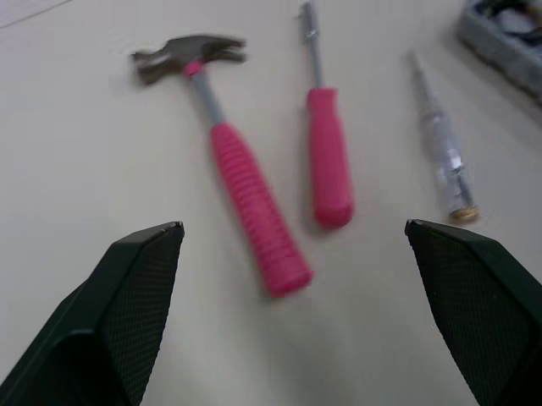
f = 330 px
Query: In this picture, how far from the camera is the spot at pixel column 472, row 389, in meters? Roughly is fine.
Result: About 0.07 meters.
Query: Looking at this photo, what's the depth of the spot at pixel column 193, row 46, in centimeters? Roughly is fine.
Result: About 22 centimeters.
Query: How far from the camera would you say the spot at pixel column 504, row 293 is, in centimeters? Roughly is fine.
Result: About 6 centimeters.
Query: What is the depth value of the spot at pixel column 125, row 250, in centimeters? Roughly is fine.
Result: About 7 centimeters.
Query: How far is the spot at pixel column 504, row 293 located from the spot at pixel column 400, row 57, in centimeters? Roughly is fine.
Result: About 22 centimeters.
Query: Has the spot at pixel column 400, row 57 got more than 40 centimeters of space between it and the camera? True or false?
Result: False.
